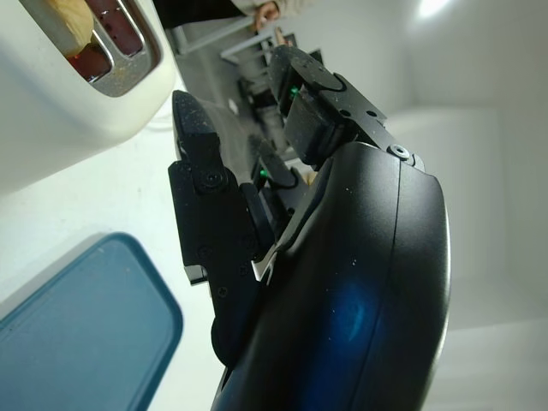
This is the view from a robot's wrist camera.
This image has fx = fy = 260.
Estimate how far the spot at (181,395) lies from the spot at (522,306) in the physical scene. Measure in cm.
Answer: 426.2 cm
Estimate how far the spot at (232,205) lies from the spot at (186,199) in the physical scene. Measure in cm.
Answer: 1.5 cm
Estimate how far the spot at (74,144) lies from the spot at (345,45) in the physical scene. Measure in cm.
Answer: 379.6 cm
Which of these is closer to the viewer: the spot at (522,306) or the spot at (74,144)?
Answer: The spot at (74,144)
